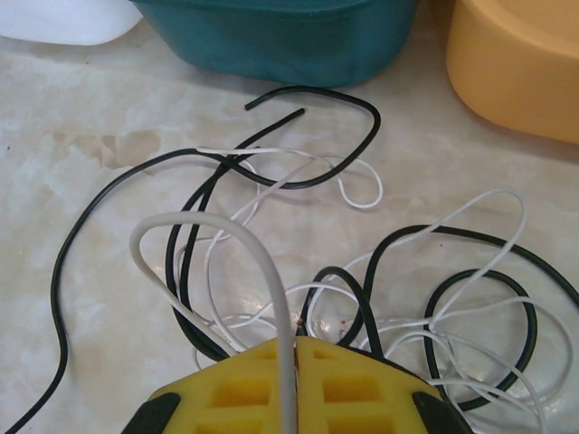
Q1. I need the actual distance from pixel [431, 104] to pixel [216, 394], not the on-screen one. In centimetres, please.
A1. 16.8

Q2. Between pixel [501, 238] and pixel [242, 33], what's the distance? In centimetres, please.
A2. 14.3

Q3. Given pixel [535, 287] and pixel [431, 104], return the one farther from the camera.
A3. pixel [431, 104]

Q4. Tell me the distance from the camera to pixel [465, 231]. In centimetres, please.
A4. 15.6

Q5. Pixel [299, 66] closer than pixel [216, 394]? Write 1 for yes and 0 for no.
A5. 0

Q6. Depth of pixel [501, 238] from the viewer? In centimetres, please.
A6. 15.6

